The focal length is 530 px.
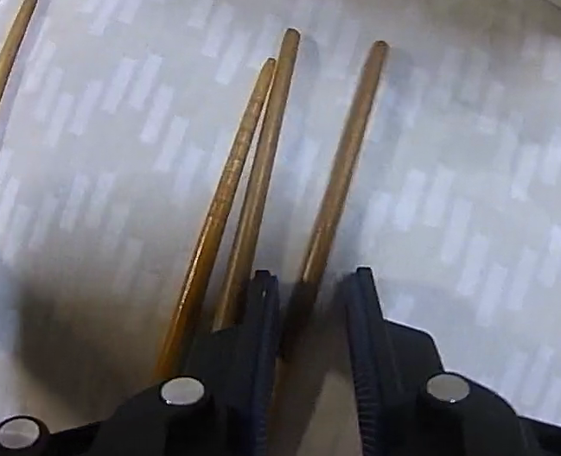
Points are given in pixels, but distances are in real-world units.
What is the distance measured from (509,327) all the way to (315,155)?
0.068 meters

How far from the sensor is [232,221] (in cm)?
13.5

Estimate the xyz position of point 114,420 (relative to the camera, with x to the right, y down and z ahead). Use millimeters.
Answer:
(-25, 30, 76)

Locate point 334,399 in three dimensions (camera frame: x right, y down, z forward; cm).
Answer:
(1.3, 4.4, 13.0)

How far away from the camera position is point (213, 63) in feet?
0.458

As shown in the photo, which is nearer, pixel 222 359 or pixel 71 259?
pixel 222 359

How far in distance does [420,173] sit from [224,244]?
0.053 metres

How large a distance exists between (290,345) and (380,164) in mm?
51

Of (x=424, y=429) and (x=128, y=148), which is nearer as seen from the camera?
(x=424, y=429)

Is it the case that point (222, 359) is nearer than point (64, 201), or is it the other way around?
point (222, 359)

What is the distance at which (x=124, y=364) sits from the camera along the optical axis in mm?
136

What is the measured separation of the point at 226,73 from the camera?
0.139m

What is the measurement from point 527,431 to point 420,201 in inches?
2.85

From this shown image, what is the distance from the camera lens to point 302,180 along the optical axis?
13.6cm

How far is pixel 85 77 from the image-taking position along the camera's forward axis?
142mm

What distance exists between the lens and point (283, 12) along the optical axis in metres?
0.139

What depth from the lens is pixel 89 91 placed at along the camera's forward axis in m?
0.142

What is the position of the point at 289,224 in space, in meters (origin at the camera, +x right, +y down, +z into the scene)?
(0.002, -0.001, 0.135)

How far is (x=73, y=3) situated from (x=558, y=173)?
0.150m

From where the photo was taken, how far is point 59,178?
141mm
